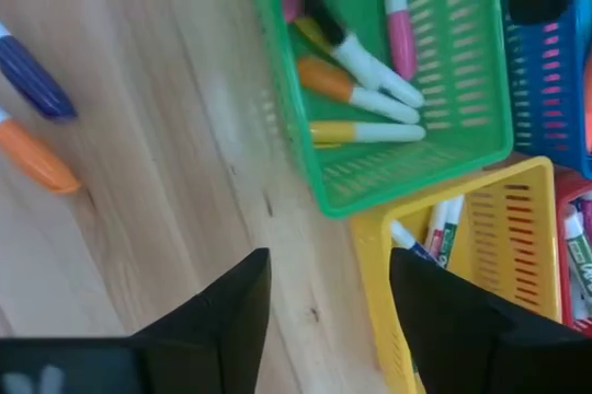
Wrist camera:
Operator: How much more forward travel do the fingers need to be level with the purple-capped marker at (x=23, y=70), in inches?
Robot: Approximately 2.4 inches
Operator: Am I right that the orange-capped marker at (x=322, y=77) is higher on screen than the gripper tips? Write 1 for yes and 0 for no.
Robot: 1
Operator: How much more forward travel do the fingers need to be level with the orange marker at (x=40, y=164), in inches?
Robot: Approximately 2.1 inches
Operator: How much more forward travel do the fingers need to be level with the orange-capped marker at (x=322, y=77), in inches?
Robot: Approximately 4.2 inches
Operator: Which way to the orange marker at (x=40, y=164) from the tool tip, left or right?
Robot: Left
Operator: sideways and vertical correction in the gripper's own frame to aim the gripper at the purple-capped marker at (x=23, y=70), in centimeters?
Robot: 12.5 centimeters to the left, 5.4 centimeters up
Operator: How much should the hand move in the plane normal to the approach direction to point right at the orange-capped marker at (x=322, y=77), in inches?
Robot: 0.1 inches to the right, 2.0 inches up
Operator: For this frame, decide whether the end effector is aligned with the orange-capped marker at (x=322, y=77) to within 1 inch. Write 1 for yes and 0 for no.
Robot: 0
